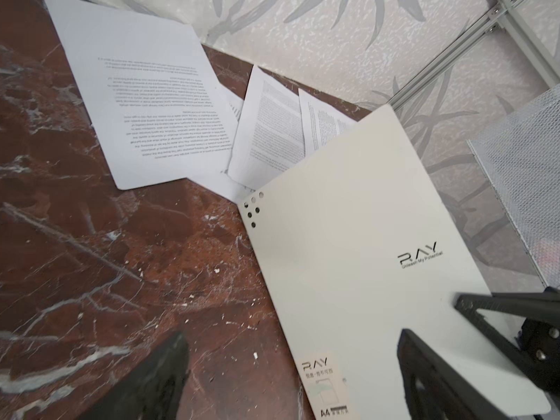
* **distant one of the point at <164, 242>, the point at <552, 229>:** point at <552, 229>
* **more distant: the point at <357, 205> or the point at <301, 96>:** point at <301, 96>
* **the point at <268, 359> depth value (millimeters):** 310
